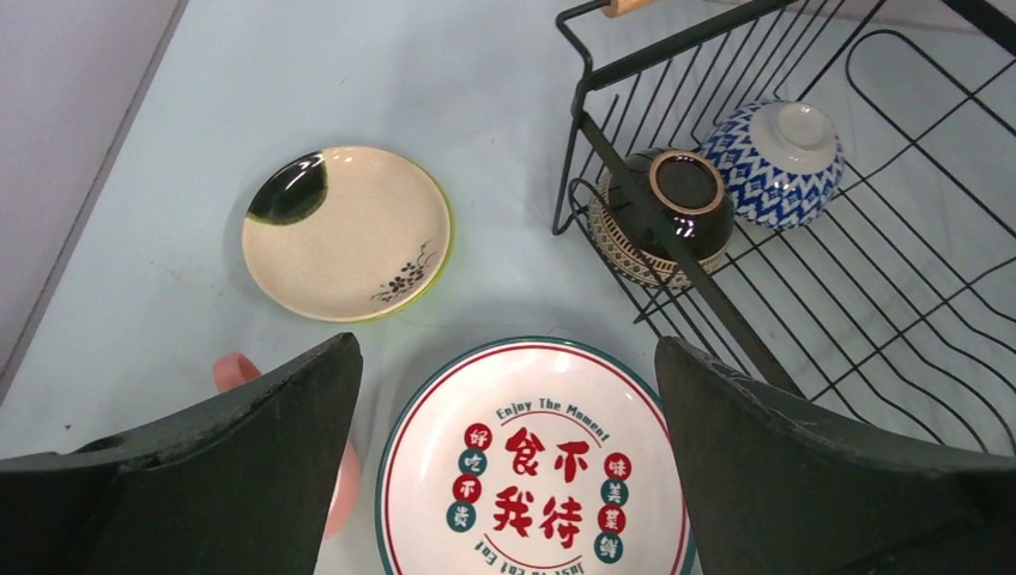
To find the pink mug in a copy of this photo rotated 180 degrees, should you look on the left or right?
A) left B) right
B
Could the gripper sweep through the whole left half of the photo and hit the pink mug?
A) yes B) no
A
